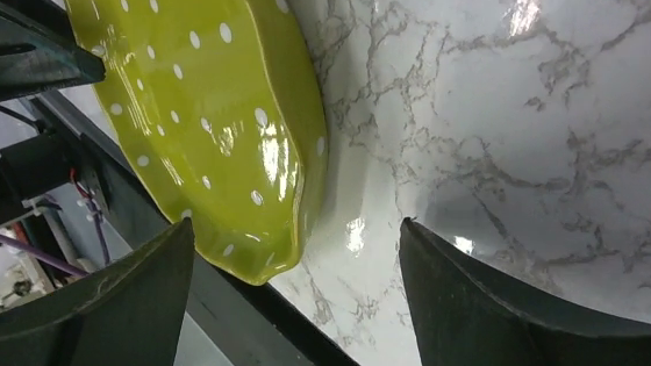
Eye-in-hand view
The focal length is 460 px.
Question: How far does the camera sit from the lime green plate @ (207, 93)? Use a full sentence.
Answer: The camera's distance to the lime green plate comes out to 20.9 centimetres.

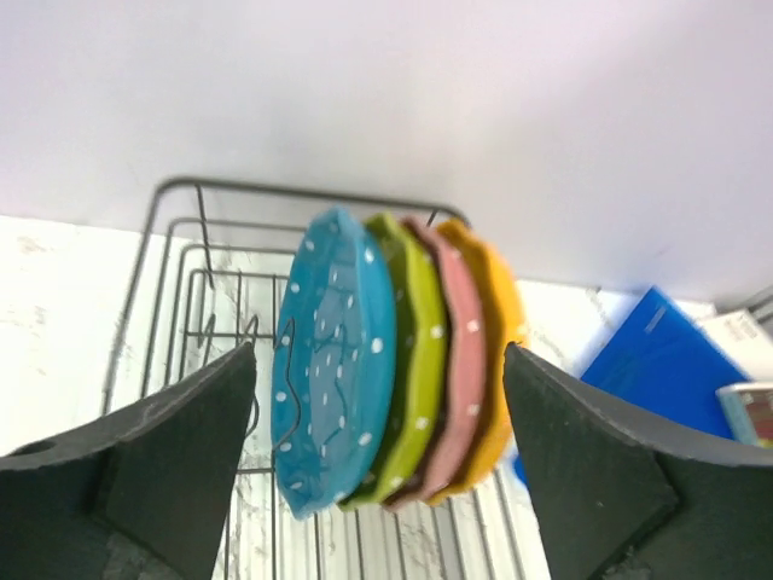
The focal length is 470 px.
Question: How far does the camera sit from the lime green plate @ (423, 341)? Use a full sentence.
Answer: The camera's distance to the lime green plate @ (423, 341) comes out to 24.5 centimetres.

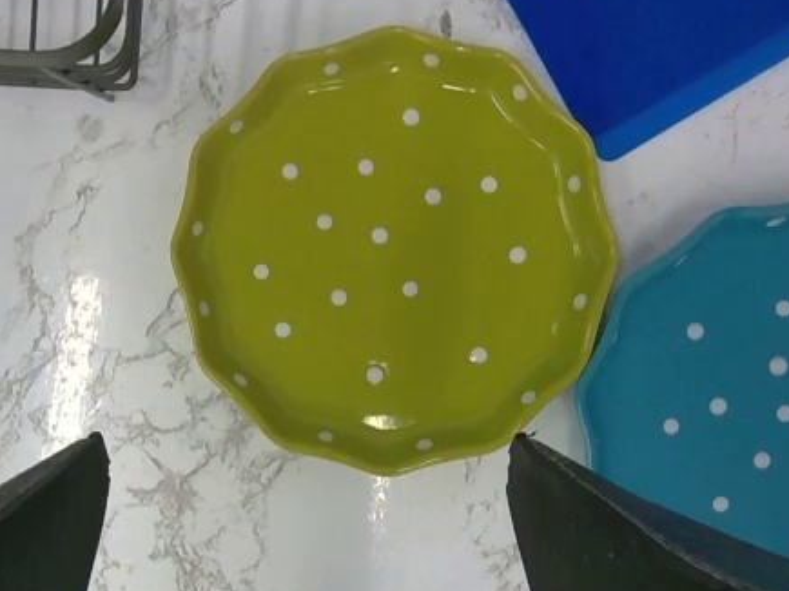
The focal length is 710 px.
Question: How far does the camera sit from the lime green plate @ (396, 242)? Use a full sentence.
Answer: The camera's distance to the lime green plate comes out to 32.7 centimetres.

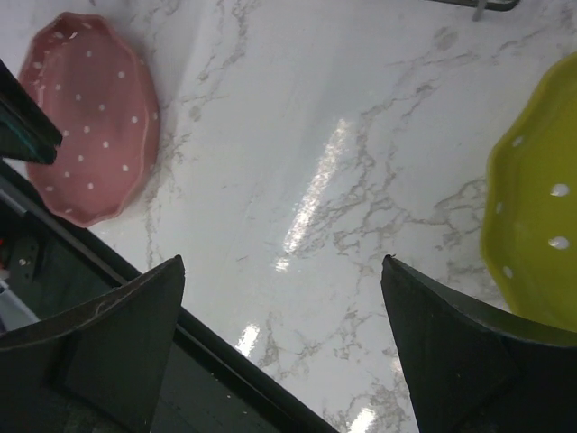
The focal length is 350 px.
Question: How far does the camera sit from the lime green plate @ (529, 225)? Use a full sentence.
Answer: The camera's distance to the lime green plate @ (529, 225) comes out to 19.4 centimetres.

